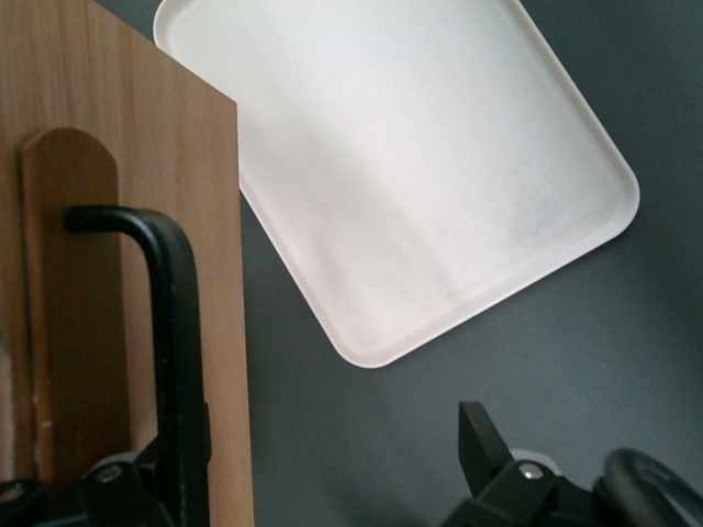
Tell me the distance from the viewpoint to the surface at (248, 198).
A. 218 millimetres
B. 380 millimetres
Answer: B
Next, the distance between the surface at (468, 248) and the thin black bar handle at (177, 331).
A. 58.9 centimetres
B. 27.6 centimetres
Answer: B
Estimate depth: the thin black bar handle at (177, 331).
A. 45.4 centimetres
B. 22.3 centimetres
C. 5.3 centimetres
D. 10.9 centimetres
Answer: D
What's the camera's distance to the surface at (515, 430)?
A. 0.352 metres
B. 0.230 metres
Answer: A
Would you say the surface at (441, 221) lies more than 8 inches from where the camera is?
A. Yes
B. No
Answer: A
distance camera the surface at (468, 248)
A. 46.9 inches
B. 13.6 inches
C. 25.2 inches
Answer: B
